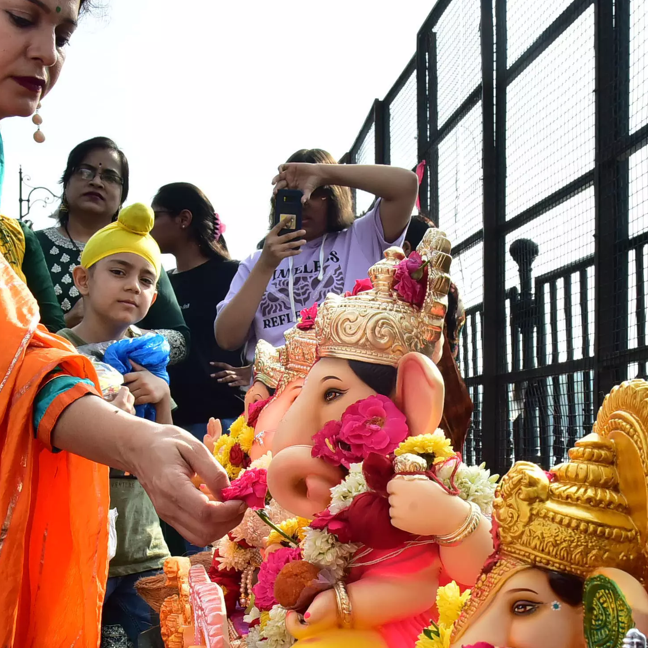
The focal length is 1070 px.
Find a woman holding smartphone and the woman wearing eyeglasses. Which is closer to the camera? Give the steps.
Woman holding smartphone: pixel (314, 245), depth ≈ 225.8 cm
Woman wearing eyeglasses: pixel (88, 217), depth ≈ 271.8 cm
Comparison: 225.8 < 271.8
Closer to the camera: woman holding smartphone
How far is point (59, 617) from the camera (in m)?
1.11
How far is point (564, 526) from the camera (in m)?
0.92
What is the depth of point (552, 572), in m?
0.93
